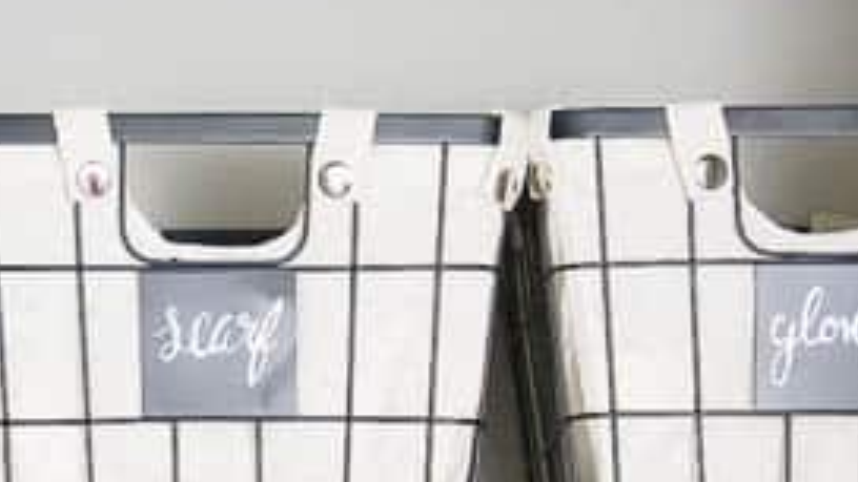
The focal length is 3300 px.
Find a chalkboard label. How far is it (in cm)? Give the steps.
Location: (828, 335)
Endpoints: (805, 407), (850, 263)
Apparent span = sqrt((850 - 805)**2 + (407 - 263)**2) = 151 px
Real span ~ 7.2 cm
Distance = focal length * real span / apparent span = 3300 * 7.2 / 151 = 157.4 cm
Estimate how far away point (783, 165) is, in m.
1.771
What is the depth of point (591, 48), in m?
1.797
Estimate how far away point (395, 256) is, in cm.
155.6
